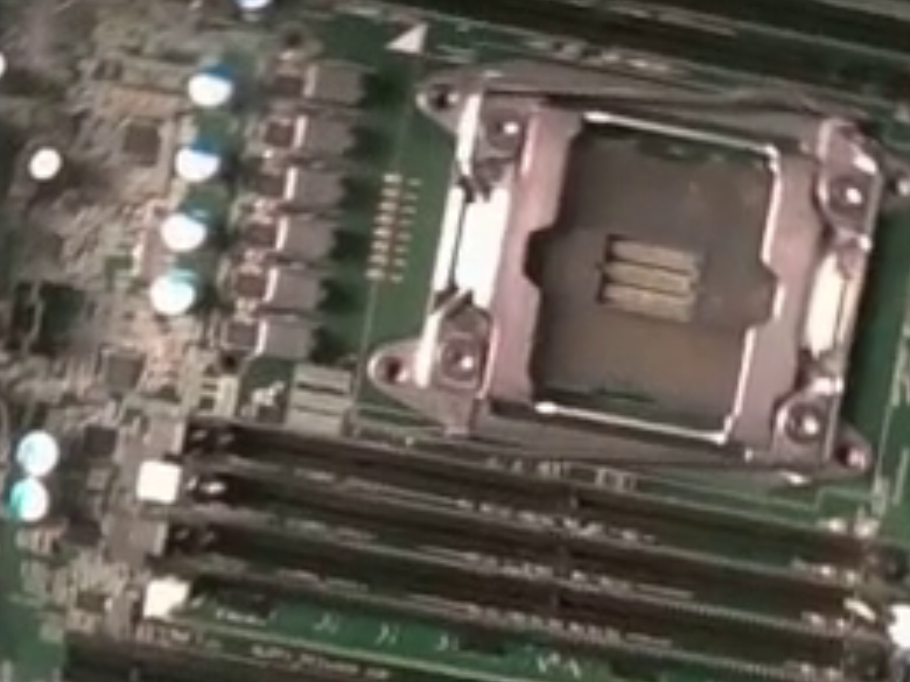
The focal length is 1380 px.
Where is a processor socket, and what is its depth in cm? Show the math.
Position in the image: (645, 281)
Endpoints: (442, 241), (856, 308)
Size in the image = sqrt((856 - 442)^2 + (308 - 241)^2) = 419 px
Real size: about 8.4 cm
Distance from the camera = focal length * real size / size in the image = 1380 * 8.4 / 419 = 27.7 cm
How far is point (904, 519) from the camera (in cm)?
28.2
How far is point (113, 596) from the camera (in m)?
0.28
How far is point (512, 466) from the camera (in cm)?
27.9
